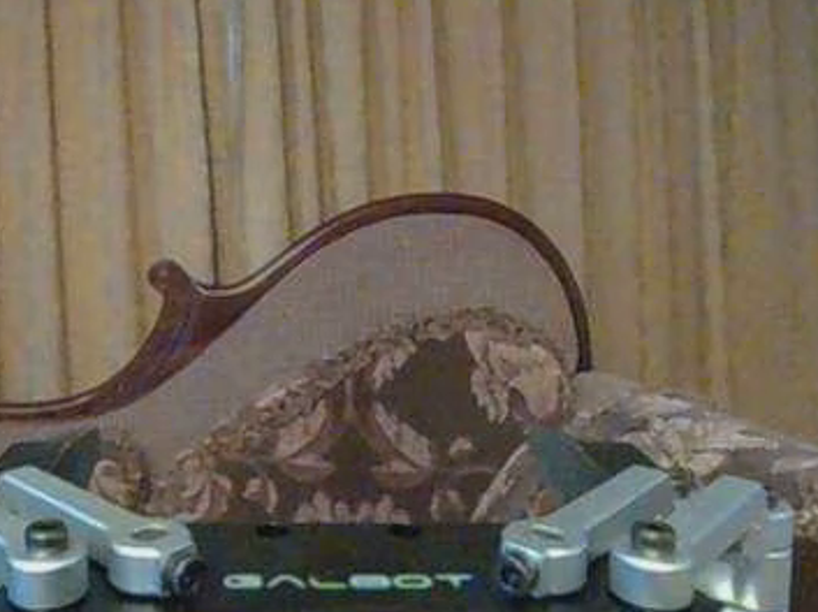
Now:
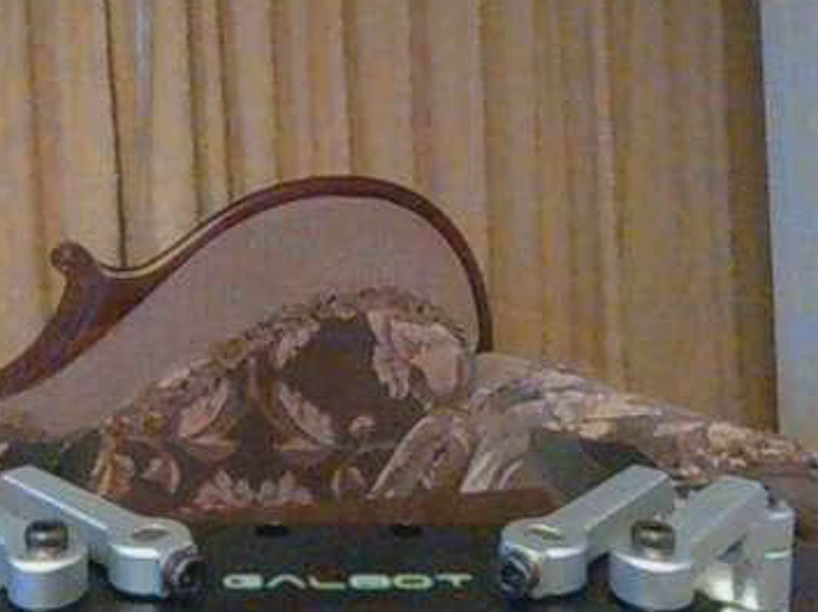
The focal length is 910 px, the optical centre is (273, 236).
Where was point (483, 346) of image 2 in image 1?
[582, 367]
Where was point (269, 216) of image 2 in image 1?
[362, 235]
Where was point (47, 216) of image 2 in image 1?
[142, 234]
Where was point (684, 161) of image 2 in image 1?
[793, 170]
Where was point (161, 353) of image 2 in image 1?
[257, 372]
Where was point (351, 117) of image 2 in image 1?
[442, 129]
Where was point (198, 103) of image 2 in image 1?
[289, 118]
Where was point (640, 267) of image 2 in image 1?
[746, 281]
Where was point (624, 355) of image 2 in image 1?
[730, 376]
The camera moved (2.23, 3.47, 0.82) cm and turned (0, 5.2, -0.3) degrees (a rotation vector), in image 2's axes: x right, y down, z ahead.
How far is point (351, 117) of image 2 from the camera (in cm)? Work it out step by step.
In image 1: (442, 129)
Lens distortion: small
With the camera's turn undone = (442, 129) rotated by (0, -5.2, 0.3) degrees = (358, 131)
Parallax in y = 131 - 117 = 14 px
Pixels from centre = 131 - 236 = -105 px
Depth = (focal length × move down - pixels from centre × move ahead) / parallax = (910 × 3.47 - (-105) × 0.82) / 14 = (3157.7 - (-86.1)) / 14 = 3243.8 / 14 = 231.7 cm
